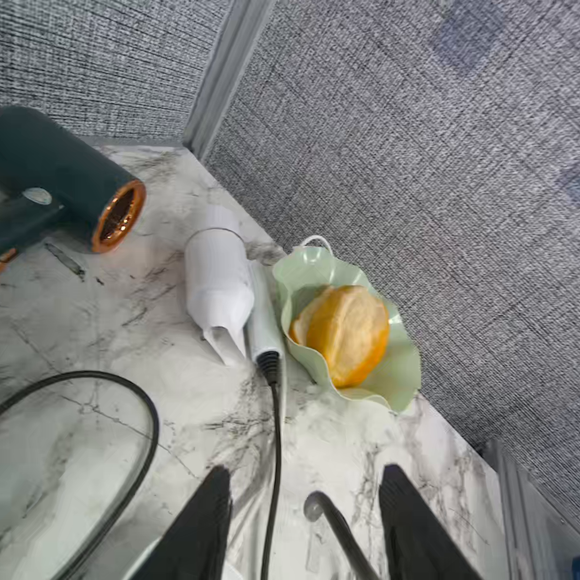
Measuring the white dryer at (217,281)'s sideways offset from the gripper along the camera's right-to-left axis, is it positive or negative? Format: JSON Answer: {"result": "positive"}
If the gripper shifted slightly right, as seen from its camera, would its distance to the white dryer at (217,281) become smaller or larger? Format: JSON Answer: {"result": "larger"}
